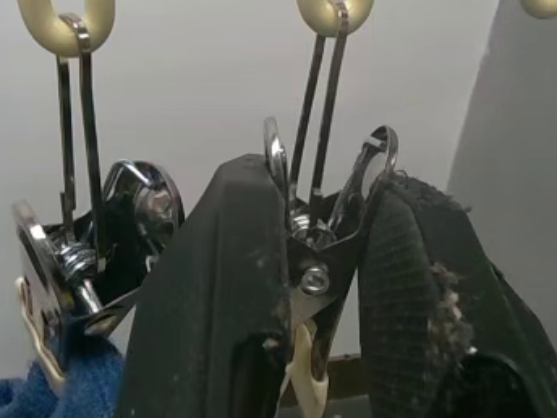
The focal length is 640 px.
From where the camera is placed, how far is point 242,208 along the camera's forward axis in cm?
8.0

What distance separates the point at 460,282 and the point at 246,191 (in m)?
0.03

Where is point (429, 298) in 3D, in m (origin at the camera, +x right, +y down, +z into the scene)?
(0.017, 0.010, 0.071)

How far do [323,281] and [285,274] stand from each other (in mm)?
31

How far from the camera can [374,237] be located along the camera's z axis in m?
0.09

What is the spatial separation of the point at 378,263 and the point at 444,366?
0.077ft

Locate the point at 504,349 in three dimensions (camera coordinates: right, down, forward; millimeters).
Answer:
(23, 14, 66)

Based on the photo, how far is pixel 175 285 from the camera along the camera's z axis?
0.237ft

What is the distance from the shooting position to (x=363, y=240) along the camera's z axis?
0.316 feet

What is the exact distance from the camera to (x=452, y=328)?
0.222ft

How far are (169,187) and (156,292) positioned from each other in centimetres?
7.6

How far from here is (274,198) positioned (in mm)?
83

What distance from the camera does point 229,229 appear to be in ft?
0.25

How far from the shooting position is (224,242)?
74 millimetres

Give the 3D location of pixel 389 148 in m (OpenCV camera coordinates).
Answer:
(0.018, -0.010, 0.104)

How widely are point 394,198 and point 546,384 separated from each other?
0.03 meters

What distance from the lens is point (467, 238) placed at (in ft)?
0.26
